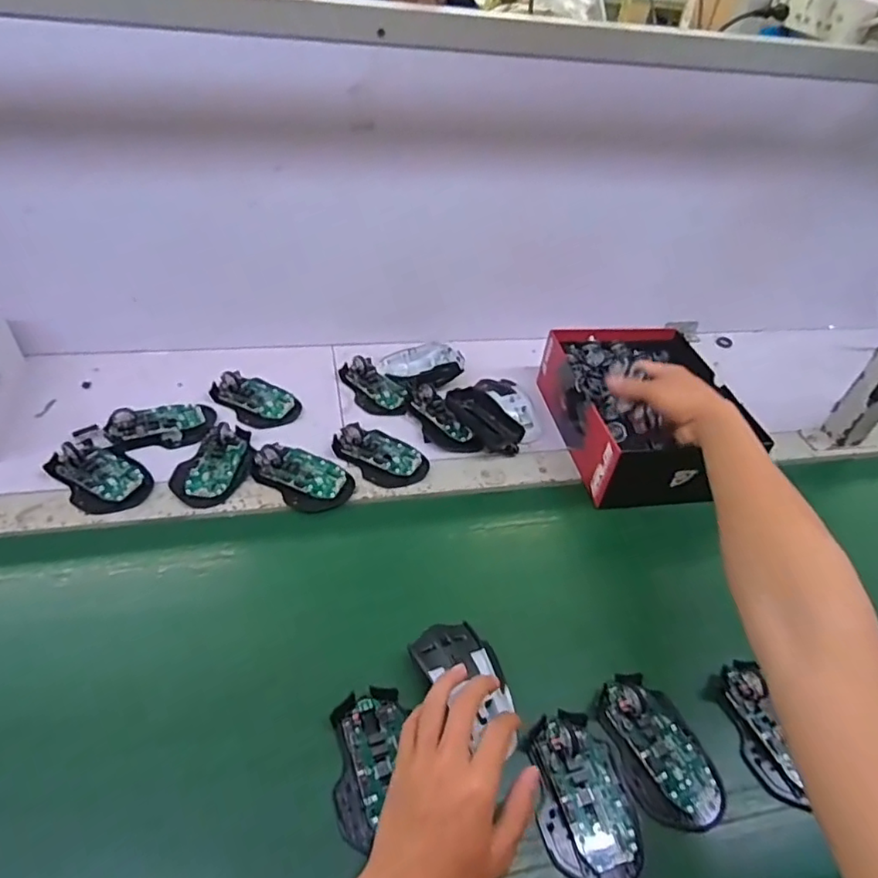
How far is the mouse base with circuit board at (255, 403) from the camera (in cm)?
72.9
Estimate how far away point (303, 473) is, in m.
0.627
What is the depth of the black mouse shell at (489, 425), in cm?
72.5
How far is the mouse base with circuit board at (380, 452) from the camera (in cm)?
68.1
